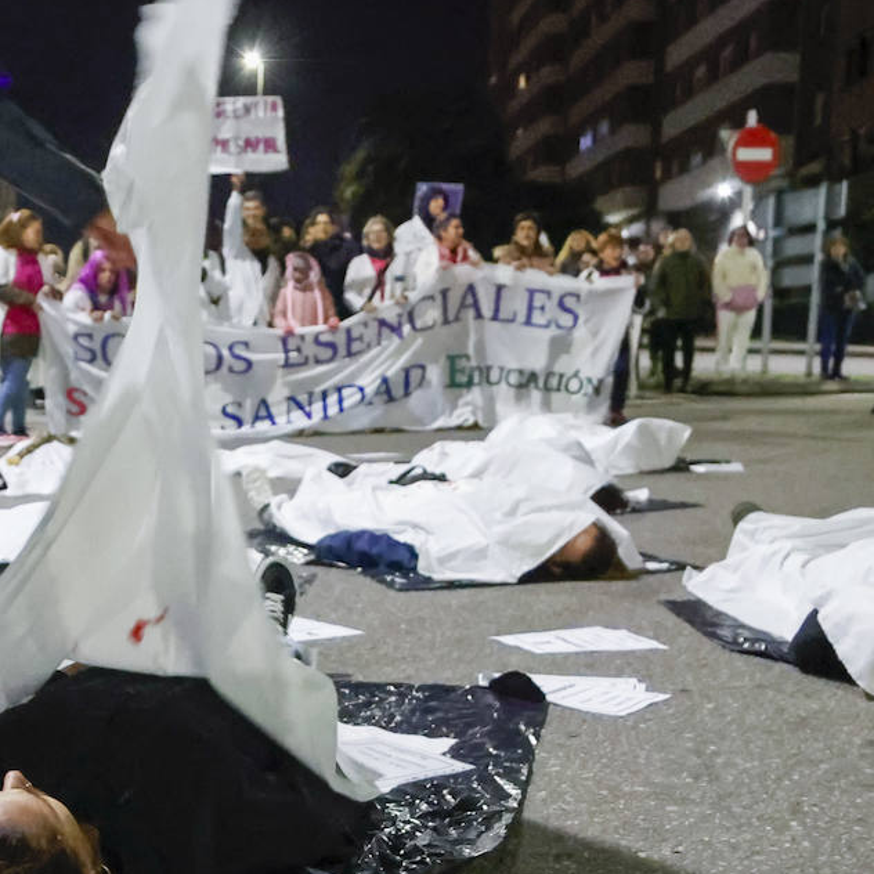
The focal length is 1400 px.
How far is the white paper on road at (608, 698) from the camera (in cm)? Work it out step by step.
Endpoints: (542, 693), (669, 696)
True size ≈ 30.5 cm
Size in the image = √((669 − 542)² + (696 − 693)²) = 127 px
Depth = focal length × true size ÷ size in the image = 1400 × 30.5 ÷ 127 = 336.2 cm
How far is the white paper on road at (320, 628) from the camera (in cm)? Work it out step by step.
Endpoints: (291, 620), (360, 635)
True size ≈ 20.8 cm
Size in the image = √((360 − 291)² + (635 − 620)²) = 71 px
Depth = focal length × true size ÷ size in the image = 1400 × 20.8 ÷ 71 = 410.1 cm
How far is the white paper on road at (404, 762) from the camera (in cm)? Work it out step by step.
Endpoints: (337, 745), (472, 767)
True size ≈ 25.4 cm
Size in the image = √((472 − 337)² + (767 − 745)²) = 137 px
Depth = focal length × true size ÷ size in the image = 1400 × 25.4 ÷ 137 = 259.6 cm
